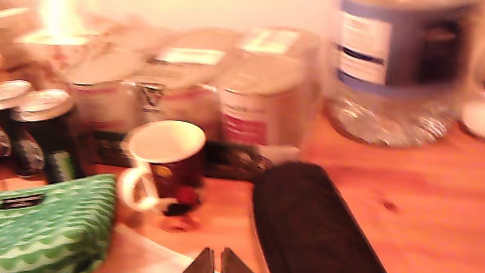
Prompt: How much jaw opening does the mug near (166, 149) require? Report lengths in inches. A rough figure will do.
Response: 3 inches

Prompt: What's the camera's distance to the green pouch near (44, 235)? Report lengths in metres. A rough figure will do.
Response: 0.40 metres

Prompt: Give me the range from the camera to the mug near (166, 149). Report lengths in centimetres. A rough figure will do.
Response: 50 centimetres

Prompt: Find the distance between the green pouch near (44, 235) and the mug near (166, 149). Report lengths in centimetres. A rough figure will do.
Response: 16 centimetres

